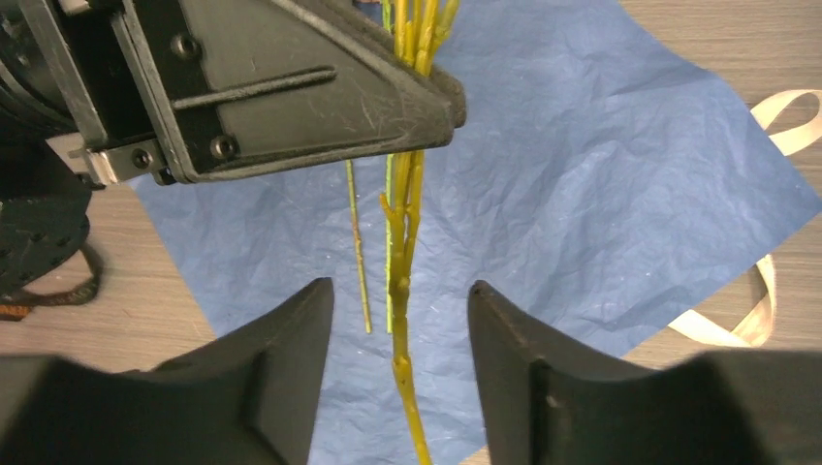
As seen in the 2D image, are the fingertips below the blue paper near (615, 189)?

Yes.

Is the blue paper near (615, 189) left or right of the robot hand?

Right, I think.

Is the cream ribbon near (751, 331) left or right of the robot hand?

Right, I think.

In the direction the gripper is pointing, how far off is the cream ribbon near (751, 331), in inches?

The cream ribbon near (751, 331): 3.6 inches.

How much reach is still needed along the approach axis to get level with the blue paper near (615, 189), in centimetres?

19.7 centimetres forward.

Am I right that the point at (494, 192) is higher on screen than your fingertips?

Yes.

